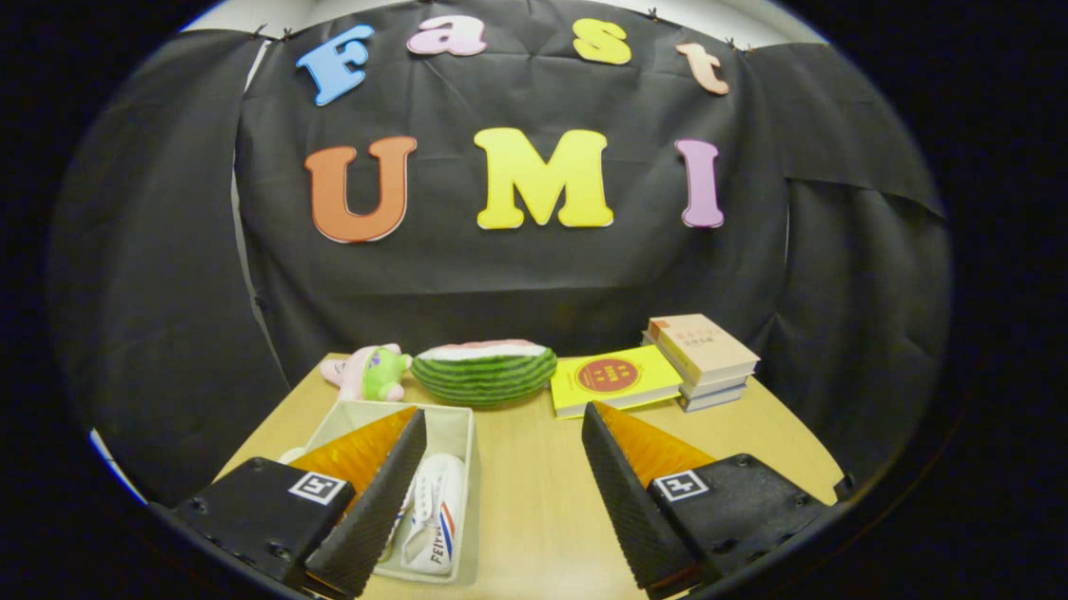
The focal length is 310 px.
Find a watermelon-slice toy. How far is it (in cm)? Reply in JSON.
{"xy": [484, 372], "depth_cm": 52.3}
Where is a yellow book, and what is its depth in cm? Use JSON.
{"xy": [612, 378], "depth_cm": 58.0}
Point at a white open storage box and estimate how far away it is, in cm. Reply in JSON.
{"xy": [459, 424], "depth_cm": 33.9}
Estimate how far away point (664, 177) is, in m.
0.72
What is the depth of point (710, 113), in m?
0.64
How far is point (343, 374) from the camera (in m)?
0.53
